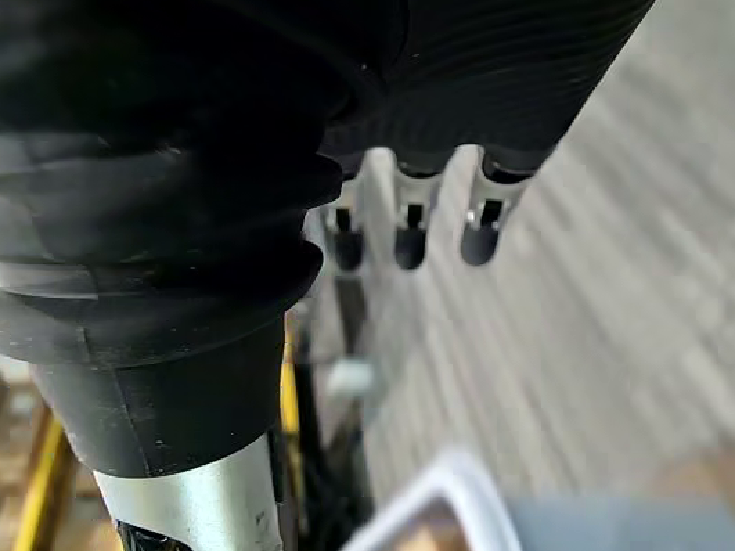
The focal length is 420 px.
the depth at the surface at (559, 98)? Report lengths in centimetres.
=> 9.1 cm
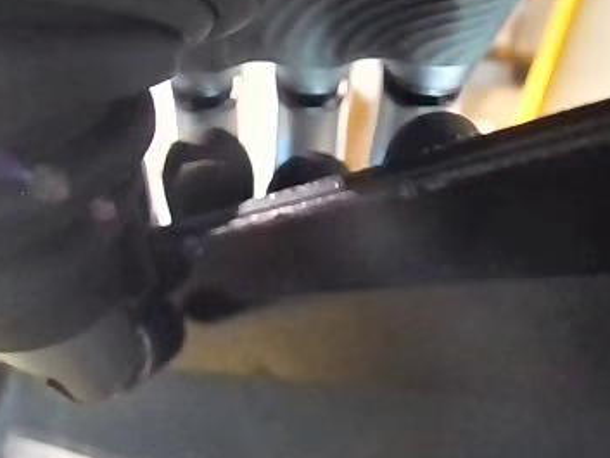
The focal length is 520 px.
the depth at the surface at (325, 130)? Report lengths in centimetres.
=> 13.6 cm
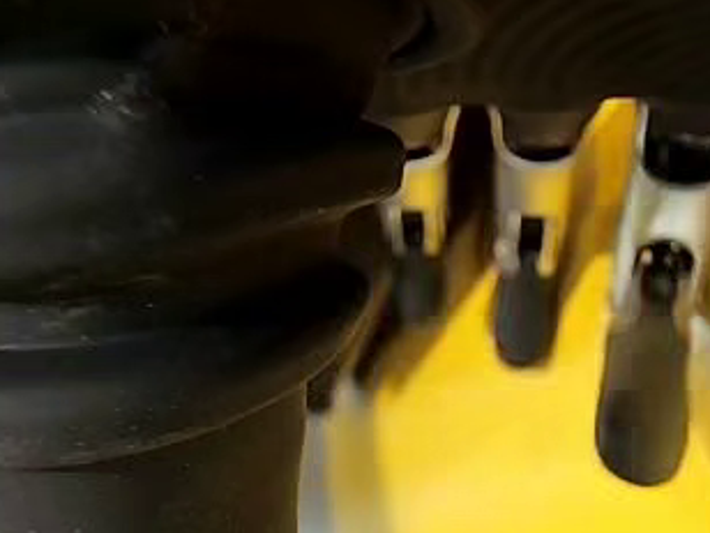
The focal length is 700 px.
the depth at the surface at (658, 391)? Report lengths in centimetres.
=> 11.2 cm
